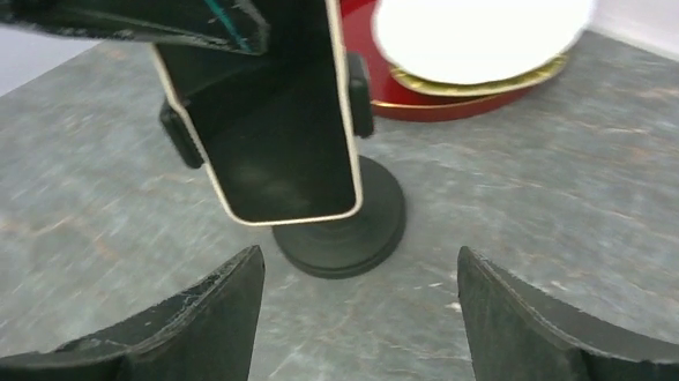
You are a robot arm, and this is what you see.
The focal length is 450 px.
Which of these is nearer to the robot's fingertips: the white plate near (486, 10) or the red plate near (396, 103)?
red plate
What's the lateral misalignment of the phone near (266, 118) relative to the jaws (millimetres)? A rough figure will do.
43 left
Operator check: the small black round-footed stand near (340, 248) left or right of TCP?
left
Determine if the end effector, advanced 100 millimetres along its pointing direction, would still be short of the phone.
no
